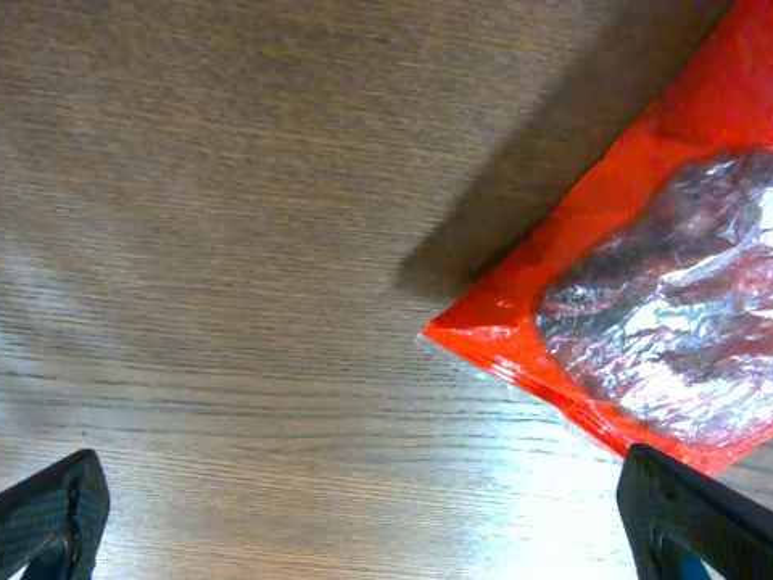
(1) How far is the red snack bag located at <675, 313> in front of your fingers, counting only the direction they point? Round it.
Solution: 5 centimeters along the approach axis.
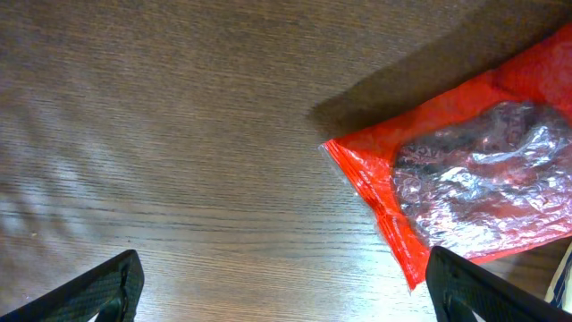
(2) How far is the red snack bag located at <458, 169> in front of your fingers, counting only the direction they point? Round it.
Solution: 5 centimeters along the approach axis.
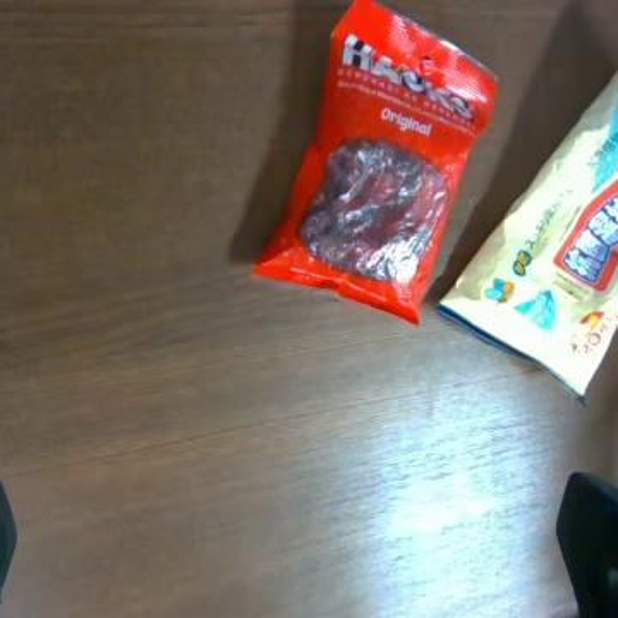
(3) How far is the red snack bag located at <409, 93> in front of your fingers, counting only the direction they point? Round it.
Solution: 26 centimeters along the approach axis.
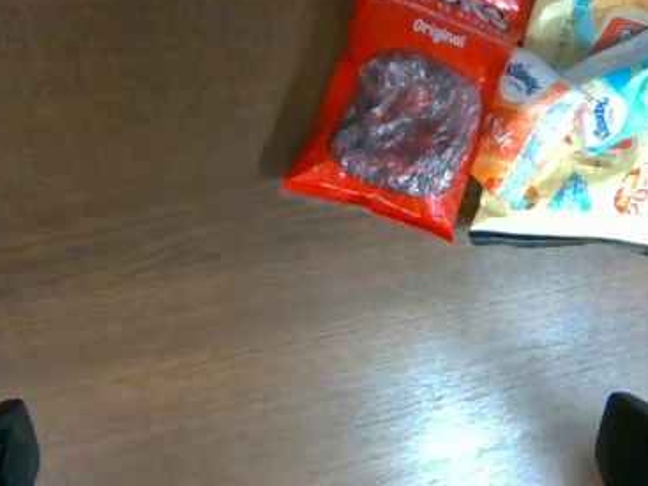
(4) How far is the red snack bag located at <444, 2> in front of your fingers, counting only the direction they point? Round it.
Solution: 27 centimeters along the approach axis.
